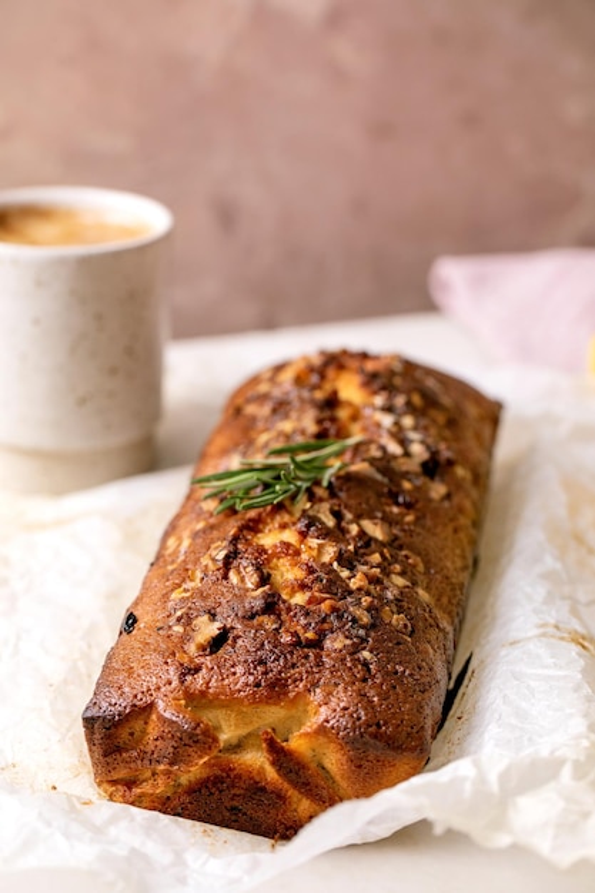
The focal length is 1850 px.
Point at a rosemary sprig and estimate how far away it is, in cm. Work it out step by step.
Location: (276, 475)
Endpoints: (203, 498), (361, 438)
Apparent size = √((361 − 203)² + (498 − 438)²) = 169 px
Physical size ≈ 5.7 cm
Distance = focal length × physical size / apparent size = 1850 × 5.7 / 169 = 62.4 cm
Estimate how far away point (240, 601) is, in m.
0.567
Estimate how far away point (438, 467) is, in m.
0.662
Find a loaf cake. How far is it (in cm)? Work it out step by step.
Location: (301, 604)
Endpoints: (181, 813), (434, 373)
Apparent size = √((434 − 181)² + (813 − 373)²) = 508 px
Physical size ≈ 15.6 cm
Distance = focal length × physical size / apparent size = 1850 × 15.6 / 508 = 56.8 cm
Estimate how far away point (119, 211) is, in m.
0.773
